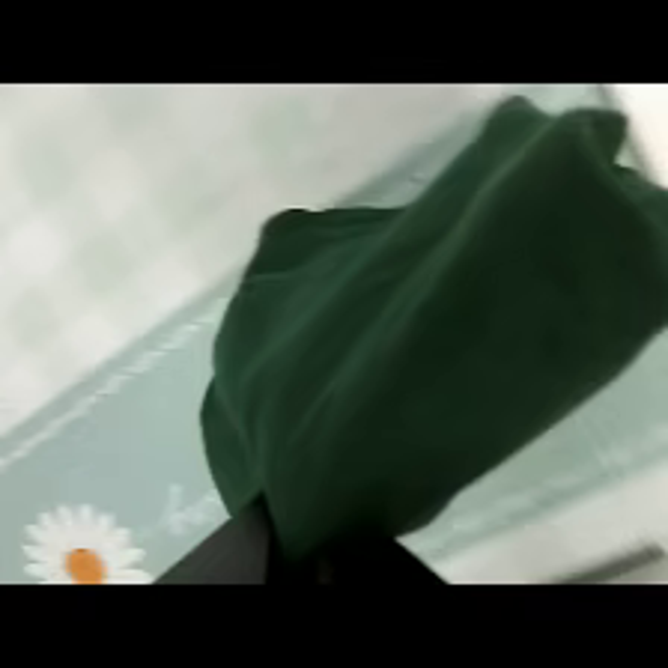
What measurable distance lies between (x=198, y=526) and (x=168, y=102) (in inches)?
12.82

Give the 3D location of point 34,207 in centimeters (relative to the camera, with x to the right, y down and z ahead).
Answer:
(-19.6, -12.6, 52.4)

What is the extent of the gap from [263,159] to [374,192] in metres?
0.080

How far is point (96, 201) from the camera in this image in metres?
0.512

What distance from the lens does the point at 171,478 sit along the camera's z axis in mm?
555

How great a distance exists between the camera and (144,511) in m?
0.569

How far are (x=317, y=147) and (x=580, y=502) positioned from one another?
0.303 m

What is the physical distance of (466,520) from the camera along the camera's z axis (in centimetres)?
49.7

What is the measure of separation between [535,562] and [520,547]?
0.015 meters

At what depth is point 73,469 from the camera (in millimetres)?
577

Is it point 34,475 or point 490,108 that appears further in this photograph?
point 34,475

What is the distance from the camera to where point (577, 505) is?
47.6 centimetres

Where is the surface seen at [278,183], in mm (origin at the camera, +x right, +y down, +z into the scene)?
(-8, -130, 472)

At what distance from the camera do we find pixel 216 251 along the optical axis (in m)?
0.496

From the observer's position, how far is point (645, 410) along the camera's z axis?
44.6 centimetres

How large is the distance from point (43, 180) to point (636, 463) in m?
0.469

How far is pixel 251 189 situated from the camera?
0.478 metres

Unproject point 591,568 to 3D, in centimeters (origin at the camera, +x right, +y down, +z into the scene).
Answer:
(21.3, 13.9, 48.3)

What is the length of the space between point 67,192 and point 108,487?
9.44 inches
